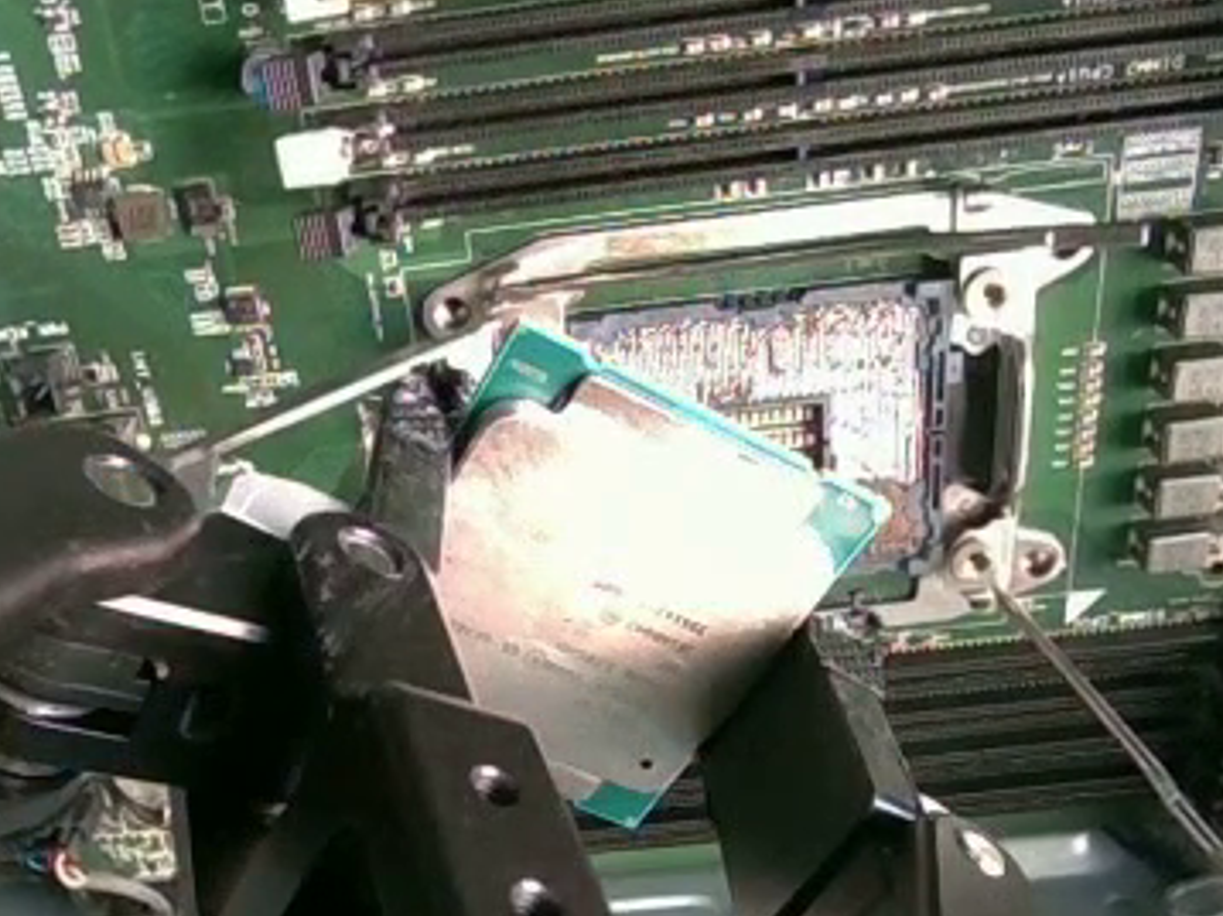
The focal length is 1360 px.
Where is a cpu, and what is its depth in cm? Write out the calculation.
Pixel: (643, 569)
Endpoints: (444, 506), (760, 668)
Size in the image = sqrt((760 - 444)**2 + (668 - 506)**2) = 355 px
Actual size ~ 3.8 cm
Distance = focal length * actual size / size in the image = 1360 * 3.8 / 355 = 14.6 cm
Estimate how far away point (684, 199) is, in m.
0.200
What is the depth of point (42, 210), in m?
0.203
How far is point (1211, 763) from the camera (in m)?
0.250
